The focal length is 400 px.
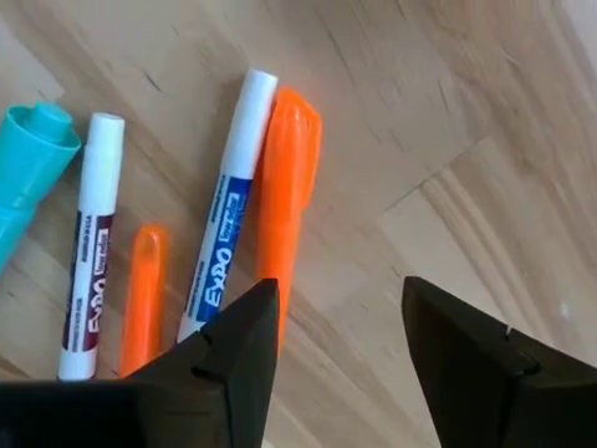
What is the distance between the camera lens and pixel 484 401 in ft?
0.215

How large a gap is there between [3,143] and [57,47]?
0.095ft

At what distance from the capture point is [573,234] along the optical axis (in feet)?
0.433

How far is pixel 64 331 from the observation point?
132 millimetres

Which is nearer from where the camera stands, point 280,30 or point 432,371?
point 432,371

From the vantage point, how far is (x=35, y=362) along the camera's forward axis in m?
0.142

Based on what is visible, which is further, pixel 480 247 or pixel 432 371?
pixel 480 247

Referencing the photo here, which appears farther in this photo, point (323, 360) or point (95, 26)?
point (323, 360)

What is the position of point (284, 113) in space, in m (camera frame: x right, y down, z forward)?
(-0.004, -0.030, 0.110)

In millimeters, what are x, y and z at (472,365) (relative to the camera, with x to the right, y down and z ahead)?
(30, 24, 69)

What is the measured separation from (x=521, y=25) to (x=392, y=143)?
0.047 m

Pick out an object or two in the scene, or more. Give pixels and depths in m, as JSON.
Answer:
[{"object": "orange marker", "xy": [281, 187], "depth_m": 0.115}, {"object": "blue-labelled white marker", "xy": [228, 212], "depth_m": 0.117}]

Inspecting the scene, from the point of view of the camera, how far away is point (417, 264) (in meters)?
0.134

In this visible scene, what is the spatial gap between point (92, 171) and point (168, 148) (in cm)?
2.2

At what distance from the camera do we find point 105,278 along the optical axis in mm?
132

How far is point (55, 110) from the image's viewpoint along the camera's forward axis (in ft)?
0.359

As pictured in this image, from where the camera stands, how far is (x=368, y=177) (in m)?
0.123

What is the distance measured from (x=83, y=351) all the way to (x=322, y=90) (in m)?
0.112
